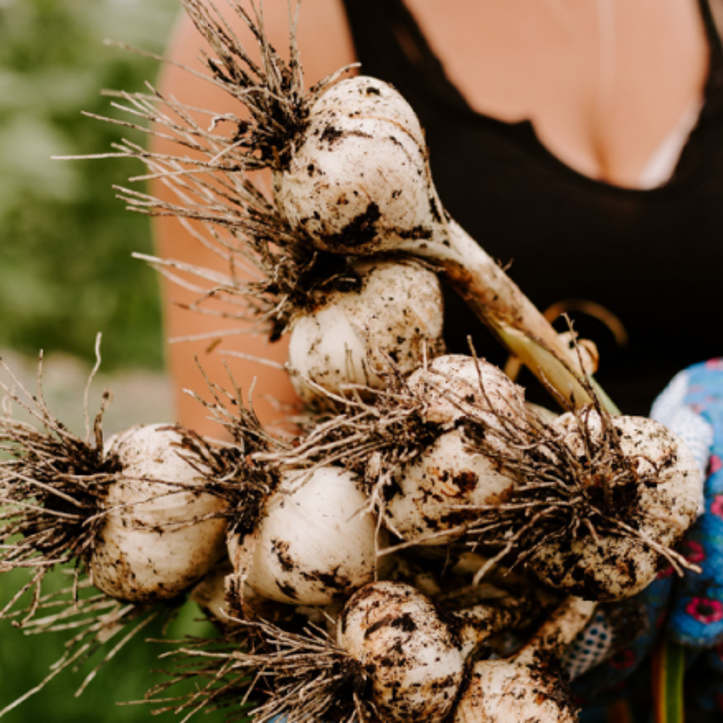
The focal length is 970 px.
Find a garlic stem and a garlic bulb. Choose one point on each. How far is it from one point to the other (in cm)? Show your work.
Garlic stem: at (505, 312), depth: about 37.6 cm
Garlic bulb: at (647, 515), depth: about 33.5 cm
Difference across the image: about 8.6 cm
Depth difference = 37.6 - 33.5 = 4.1 cm
Total distance = sqrt(difference across the image^2 + depth difference^2) = sqrt(8.6^2 + 4.1^2) = 9.5 cm
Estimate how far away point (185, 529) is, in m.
0.365
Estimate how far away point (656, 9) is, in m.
0.584
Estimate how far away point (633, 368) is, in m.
0.545
